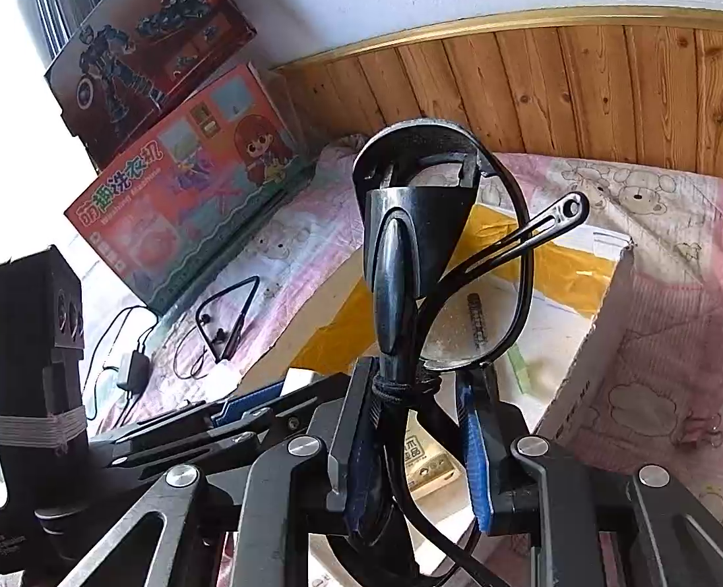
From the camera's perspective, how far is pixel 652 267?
1.137ft

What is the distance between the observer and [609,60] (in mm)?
372

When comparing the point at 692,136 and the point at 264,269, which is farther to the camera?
the point at 264,269

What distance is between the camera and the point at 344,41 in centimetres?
62.4

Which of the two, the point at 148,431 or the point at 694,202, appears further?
the point at 694,202

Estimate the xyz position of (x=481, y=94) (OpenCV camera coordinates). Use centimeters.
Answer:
(17.5, -30.1, 54.3)

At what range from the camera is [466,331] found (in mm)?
410

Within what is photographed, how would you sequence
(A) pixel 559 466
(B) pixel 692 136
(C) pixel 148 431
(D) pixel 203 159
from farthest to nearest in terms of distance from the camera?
(D) pixel 203 159
(B) pixel 692 136
(C) pixel 148 431
(A) pixel 559 466

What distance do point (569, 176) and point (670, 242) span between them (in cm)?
18.3

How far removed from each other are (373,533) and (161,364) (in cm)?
61.0

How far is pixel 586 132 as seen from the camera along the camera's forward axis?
0.475 metres

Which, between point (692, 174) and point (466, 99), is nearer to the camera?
point (692, 174)

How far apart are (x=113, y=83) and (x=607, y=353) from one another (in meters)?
0.935

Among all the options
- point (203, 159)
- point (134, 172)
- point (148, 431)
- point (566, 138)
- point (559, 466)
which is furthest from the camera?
point (203, 159)

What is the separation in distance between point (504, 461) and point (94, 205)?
77.7 cm

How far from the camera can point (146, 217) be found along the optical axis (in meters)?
0.692

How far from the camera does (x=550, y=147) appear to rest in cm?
53.6

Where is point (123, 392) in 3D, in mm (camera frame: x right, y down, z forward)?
(-422, 179, 613)

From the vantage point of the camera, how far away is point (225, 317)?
2.046 ft

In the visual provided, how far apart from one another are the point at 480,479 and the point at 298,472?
0.037 metres

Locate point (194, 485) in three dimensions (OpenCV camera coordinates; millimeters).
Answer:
(-34, 38, 70)

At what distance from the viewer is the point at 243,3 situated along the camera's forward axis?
678 millimetres

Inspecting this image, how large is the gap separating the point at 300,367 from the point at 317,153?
60.8cm
